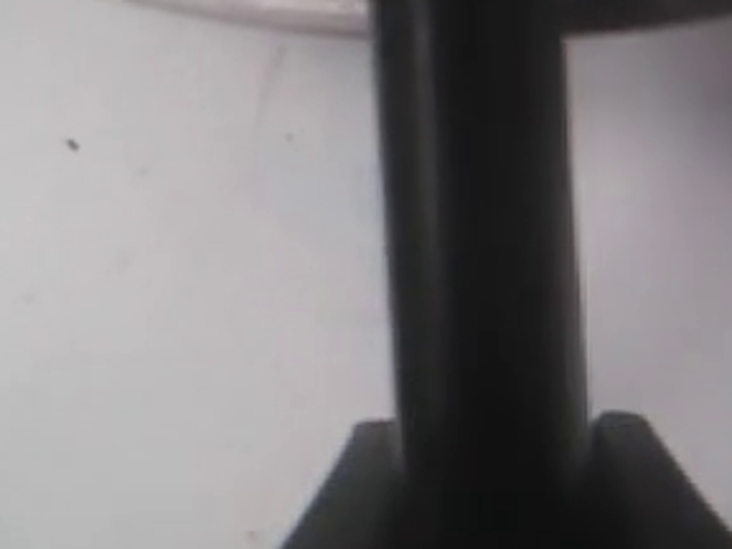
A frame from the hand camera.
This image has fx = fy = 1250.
| sensor-to-knife @ [471, 189] distance | 98 mm |
| the point at [501, 196] compared to the point at [326, 438], nearer | The point at [501, 196] |
| depth at the point at [672, 316] | 133 mm |
| the point at [631, 329] depth value | 135 mm |
| depth reading for the point at [448, 41] | 98 mm |
| measured depth of the point at [529, 54] | 98 mm |
| range the point at [326, 438] to the knife @ [471, 189] | 66 mm |
